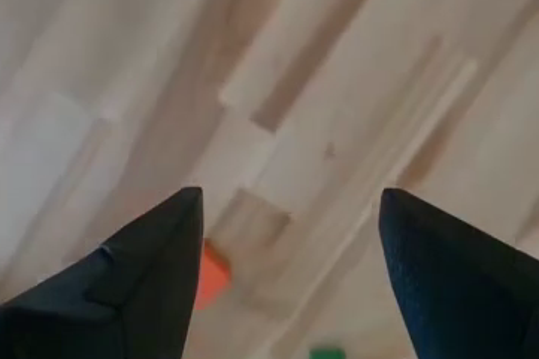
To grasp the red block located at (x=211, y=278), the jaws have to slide left.
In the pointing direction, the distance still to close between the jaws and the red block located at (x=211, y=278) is 165 mm.
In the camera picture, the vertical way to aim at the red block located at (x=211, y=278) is down.
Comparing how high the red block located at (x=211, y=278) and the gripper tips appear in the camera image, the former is lower.
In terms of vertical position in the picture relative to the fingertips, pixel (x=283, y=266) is further down.
